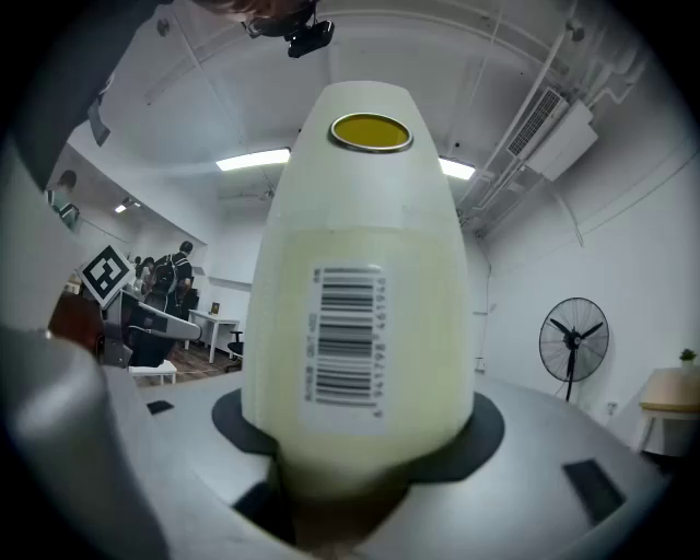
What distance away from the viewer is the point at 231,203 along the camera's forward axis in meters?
3.10

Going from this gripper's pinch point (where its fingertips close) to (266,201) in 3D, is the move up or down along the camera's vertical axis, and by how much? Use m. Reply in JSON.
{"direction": "up", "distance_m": 1.695}

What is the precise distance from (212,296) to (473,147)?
531.4 cm

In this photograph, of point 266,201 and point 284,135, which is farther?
point 266,201

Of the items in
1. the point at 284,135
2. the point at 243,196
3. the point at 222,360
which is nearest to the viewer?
the point at 284,135

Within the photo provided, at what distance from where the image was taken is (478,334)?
94.29 inches

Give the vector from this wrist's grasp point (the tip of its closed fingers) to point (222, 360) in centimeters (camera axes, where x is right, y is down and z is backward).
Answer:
(-233.0, 139.4, -226.8)

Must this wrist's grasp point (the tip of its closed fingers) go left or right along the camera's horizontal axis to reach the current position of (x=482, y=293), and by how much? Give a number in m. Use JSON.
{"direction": "right", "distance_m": 2.389}

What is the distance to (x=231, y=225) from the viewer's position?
326.2 cm

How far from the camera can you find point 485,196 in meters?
1.99

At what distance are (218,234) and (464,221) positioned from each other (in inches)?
205.44

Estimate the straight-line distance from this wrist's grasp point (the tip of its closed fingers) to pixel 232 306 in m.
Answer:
3.75

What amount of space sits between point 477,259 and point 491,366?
76.25 inches

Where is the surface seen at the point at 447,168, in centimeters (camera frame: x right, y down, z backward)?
(108.2, -125.7, -149.6)

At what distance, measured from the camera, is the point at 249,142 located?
6.091ft

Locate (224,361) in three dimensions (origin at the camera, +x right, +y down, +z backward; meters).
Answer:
(-2.276, 1.453, -2.364)

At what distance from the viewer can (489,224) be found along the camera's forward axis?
2483mm

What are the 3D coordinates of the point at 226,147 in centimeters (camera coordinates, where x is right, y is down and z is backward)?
(-203.9, -218.8, -187.1)

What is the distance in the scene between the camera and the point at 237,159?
1652 millimetres

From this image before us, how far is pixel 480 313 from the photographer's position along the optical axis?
8.095 feet

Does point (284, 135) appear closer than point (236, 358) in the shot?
Yes

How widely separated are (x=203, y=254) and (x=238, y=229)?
3.166 feet

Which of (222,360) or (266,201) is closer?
(222,360)

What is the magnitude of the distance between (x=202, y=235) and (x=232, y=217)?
851 mm

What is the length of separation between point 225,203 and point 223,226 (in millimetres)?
548

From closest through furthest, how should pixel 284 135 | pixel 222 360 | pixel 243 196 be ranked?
1. pixel 284 135
2. pixel 222 360
3. pixel 243 196

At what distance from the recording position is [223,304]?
2.94m
